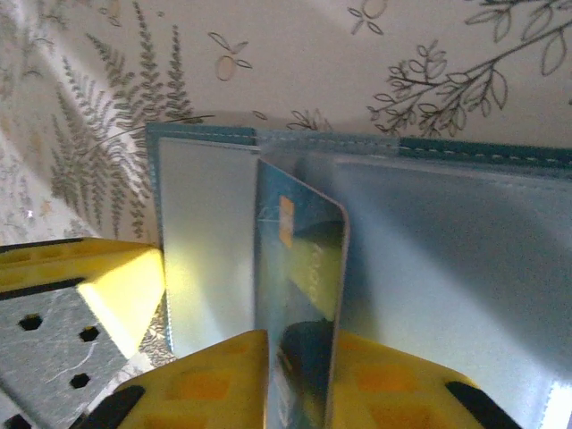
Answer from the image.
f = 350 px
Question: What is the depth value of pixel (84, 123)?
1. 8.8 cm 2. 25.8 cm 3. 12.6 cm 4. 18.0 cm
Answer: 4

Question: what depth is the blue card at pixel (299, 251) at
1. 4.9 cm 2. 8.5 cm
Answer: 2

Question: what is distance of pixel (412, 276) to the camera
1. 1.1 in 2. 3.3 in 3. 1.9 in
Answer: 2

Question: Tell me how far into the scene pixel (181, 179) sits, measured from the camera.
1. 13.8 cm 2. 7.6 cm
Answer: 1

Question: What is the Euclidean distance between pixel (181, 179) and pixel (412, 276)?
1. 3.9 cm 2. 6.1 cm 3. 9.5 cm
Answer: 3

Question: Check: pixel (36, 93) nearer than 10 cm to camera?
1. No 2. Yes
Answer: 1

